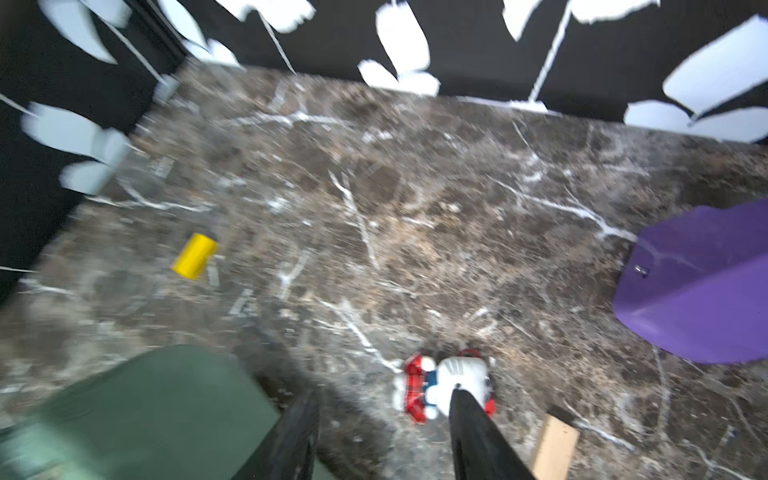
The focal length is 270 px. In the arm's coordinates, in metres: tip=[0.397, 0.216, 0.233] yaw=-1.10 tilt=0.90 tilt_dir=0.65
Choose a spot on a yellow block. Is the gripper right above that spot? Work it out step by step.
Yellow block: pixel (201, 247)
Where the gripper would land: (422, 384)
Offset right in the image ~ -0.316 m
Offset up in the image ~ 0.165 m
Image right, in the arm's axes = (cos(yaw), sin(yaw)) = (cos(-1.10), sin(-1.10)) = (0.454, -0.891)
Image up, in the arm's axes = (-sin(yaw), cos(yaw)) = (0.891, 0.454)
Move = offset right * image right + offset up * image up = -0.316 * (0.454, -0.891) + 0.165 * (0.891, 0.454) = (0.004, 0.356) m
New position = tip + move = (0.397, 0.216) + (0.004, 0.356) = (0.401, 0.572) m
Distance to move = sqrt(0.004**2 + 0.356**2) = 0.356 m
Lined up (within 0.02 m)? 0.356 >= 0.02, so no
